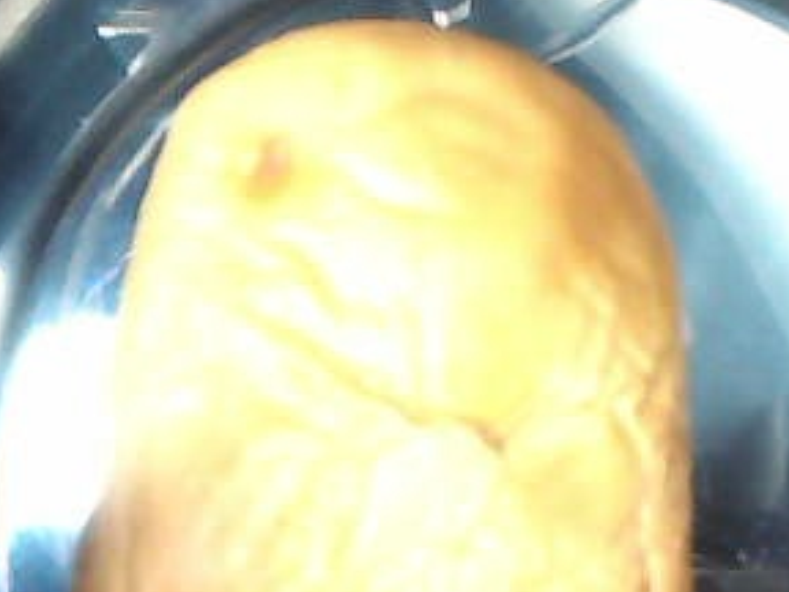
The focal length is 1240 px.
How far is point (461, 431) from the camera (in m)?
0.086
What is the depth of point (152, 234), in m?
0.101
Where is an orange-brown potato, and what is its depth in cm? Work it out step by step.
Position in the image: (382, 291)
Edge pixels: (108, 415), (689, 415)
Apparent size = 689 - 108 = 581 px
Physical size ≈ 4.5 cm
Distance = focal length * physical size / apparent size = 1240 * 4.5 / 581 = 9.6 cm
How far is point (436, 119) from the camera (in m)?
0.096
